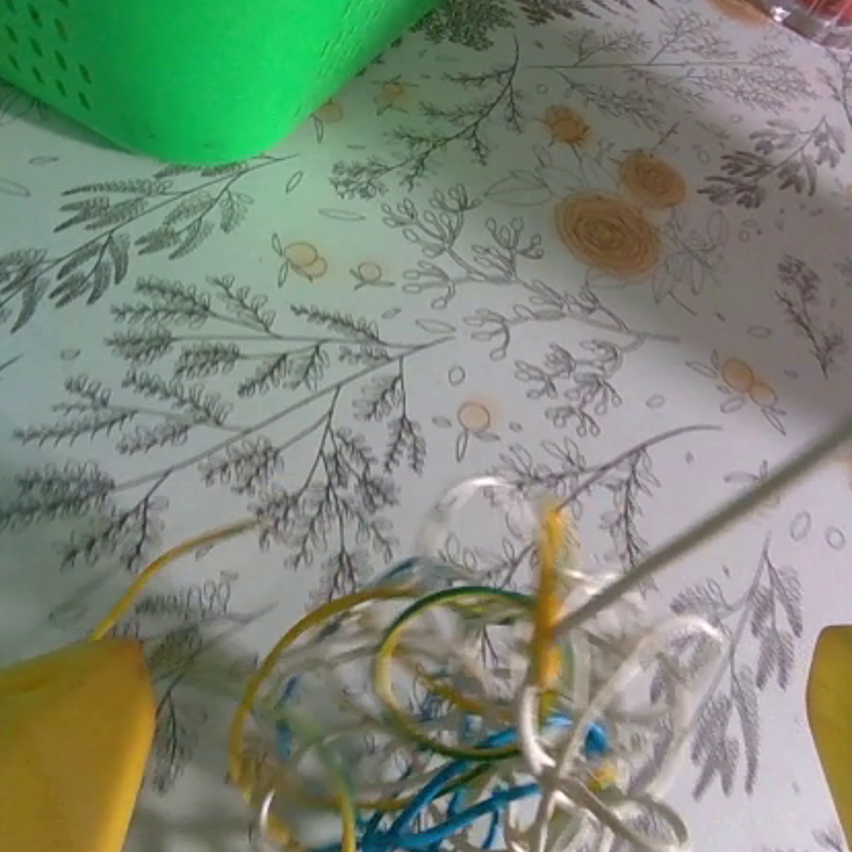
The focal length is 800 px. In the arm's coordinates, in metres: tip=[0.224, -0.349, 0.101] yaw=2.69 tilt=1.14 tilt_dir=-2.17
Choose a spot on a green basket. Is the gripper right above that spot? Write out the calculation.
Green basket: pixel (184, 19)
Where the gripper would land: (363, 800)
Gap right in the image: about -0.062 m
Gap up in the image: about 0.143 m
Image right, in the arm's axes = (cos(yaw), sin(yaw)) = (cos(2.69), sin(2.69)) = (-0.900, 0.436)
Image up, in the arm's axes = (-sin(yaw), cos(yaw)) = (-0.436, -0.900)
Move = gap right * image right + gap up * image up = -0.062 * (-0.900, 0.436) + 0.143 * (-0.436, -0.900) = (-0.007, -0.156) m
Goal = tip + move = (0.224, -0.349) + (-0.007, -0.156) = (0.217, -0.505) m
Length of the move = sqrt((-0.007)^2 + (-0.156)^2) = 0.156 m
Lined up (within 0.02 m)? 0.156 >= 0.02, so no
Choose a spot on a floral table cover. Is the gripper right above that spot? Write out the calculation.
Floral table cover: pixel (601, 245)
Where the gripper would land: (363, 800)
Gap right in the image: about 0.070 m
Gap up in the image: about 0.173 m
Image right, in the arm's axes = (cos(yaw), sin(yaw)) = (cos(2.69), sin(2.69)) = (-0.900, 0.436)
Image up, in the arm's axes = (-sin(yaw), cos(yaw)) = (-0.436, -0.900)
Move = gap right * image right + gap up * image up = 0.070 * (-0.900, 0.436) + 0.173 * (-0.436, -0.900) = (-0.138, -0.125) m
Goal = tip + move = (0.224, -0.349) + (-0.138, -0.125) = (0.086, -0.474) m
Length of the move = sqrt((-0.138)^2 + (-0.125)^2) = 0.186 m
Lined up (within 0.02 m)? 0.186 >= 0.02, so no
